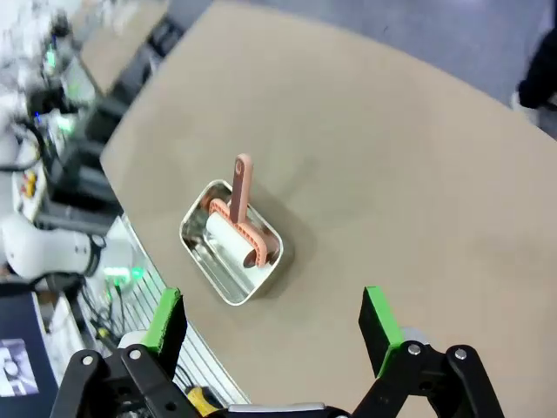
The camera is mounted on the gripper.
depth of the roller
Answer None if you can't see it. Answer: Maybe 47.8 cm.
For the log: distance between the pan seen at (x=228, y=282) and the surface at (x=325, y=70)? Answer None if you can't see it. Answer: 39.9 cm
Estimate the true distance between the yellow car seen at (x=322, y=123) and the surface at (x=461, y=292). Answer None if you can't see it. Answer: None
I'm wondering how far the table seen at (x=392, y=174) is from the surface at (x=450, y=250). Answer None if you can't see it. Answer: It comes to 13.3 cm.
